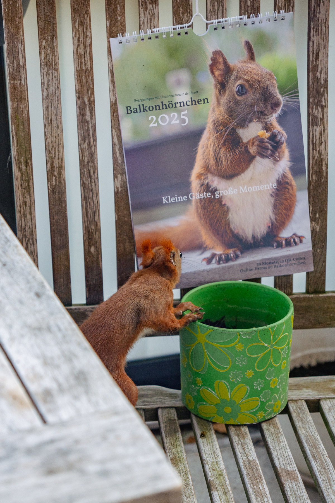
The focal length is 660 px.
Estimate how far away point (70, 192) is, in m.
0.793
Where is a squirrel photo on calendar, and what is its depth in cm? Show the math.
Location: (217, 146)
Edge pixels: (189, 27), (243, 279)
Size in the image = √((243 − 189)² + (279 − 27)²) = 258 px
Real size ≈ 29.4 cm
Depth = focal length × real size ÷ size in the image = 660 × 29.4 ÷ 258 = 75.2 cm
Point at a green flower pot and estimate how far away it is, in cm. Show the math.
Location: (237, 352)
Edge pixels: (228, 424), (246, 282)
Size in the image = √((246 − 228)² + (424 − 282)²) = 143 px
Real size ≈ 15.5 cm
Depth = focal length × real size ÷ size in the image = 660 × 15.5 ÷ 143 = 71.5 cm
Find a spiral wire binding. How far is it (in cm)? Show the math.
Location: (209, 22)
Edge pixels: (117, 37), (283, 13)
Size in the image = √((283 − 117)² + (37 − 13)²) = 168 px
Real size ≈ 18.3 cm
Depth = focal length × real size ÷ size in the image = 660 × 18.3 ÷ 168 = 71.9 cm
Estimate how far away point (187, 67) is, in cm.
73.2
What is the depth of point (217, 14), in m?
0.723
